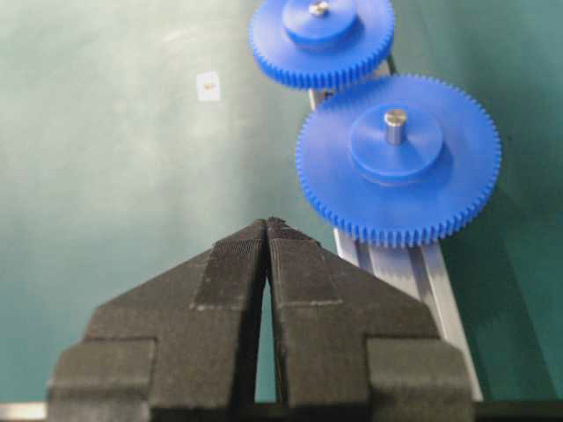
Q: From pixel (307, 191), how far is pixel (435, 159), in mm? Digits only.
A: 74
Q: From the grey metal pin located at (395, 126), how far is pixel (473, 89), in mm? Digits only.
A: 131
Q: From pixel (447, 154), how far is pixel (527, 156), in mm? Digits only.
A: 81
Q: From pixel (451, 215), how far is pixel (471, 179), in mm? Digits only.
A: 26
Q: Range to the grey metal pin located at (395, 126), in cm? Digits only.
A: 31.5
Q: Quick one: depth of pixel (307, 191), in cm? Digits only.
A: 33.4
